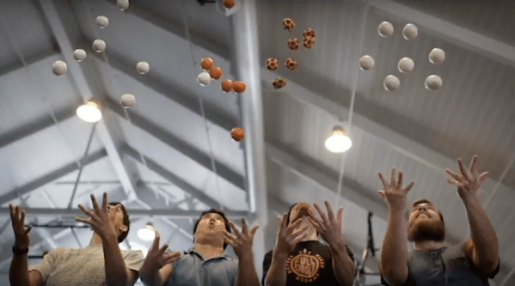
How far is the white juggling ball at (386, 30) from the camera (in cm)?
391.6
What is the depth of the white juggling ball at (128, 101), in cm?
516.8
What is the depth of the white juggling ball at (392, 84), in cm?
418.0
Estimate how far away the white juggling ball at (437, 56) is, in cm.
390.0
